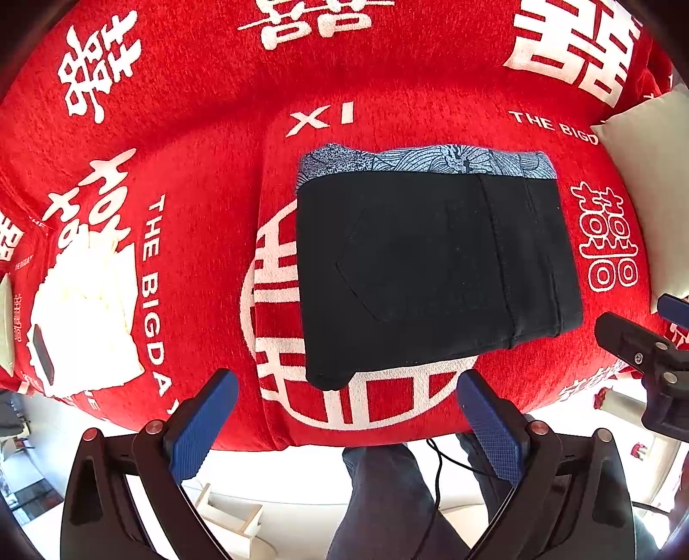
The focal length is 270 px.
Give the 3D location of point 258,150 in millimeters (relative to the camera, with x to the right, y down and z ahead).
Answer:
(-138, -222, 351)

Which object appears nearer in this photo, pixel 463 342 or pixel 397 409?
pixel 463 342

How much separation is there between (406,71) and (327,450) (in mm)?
992

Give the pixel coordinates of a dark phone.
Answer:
[41, 353]

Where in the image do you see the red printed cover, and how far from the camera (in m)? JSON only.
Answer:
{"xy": [215, 172], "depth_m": 0.332}

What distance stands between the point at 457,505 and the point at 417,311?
103.5cm

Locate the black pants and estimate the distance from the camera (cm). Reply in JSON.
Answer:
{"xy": [431, 267], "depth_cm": 21.1}

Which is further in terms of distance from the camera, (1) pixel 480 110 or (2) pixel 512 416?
(1) pixel 480 110

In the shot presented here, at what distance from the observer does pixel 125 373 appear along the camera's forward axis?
0.947ft

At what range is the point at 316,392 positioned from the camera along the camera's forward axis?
289 mm

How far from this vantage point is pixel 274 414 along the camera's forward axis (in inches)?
12.07

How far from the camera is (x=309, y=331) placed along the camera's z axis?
0.702 ft

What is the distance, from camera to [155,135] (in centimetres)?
30.9

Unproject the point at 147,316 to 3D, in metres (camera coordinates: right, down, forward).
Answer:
(-0.281, 0.032, 0.296)

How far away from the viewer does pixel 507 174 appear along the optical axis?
20.9cm

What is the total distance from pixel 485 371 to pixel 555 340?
0.368 ft

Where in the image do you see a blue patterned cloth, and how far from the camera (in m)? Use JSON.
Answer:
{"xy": [422, 162], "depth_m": 0.213}

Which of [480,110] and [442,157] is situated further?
[480,110]

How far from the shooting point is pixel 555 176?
0.196m

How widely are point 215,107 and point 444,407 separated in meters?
0.534

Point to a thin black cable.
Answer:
[439, 469]

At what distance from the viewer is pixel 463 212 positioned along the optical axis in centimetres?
21.4
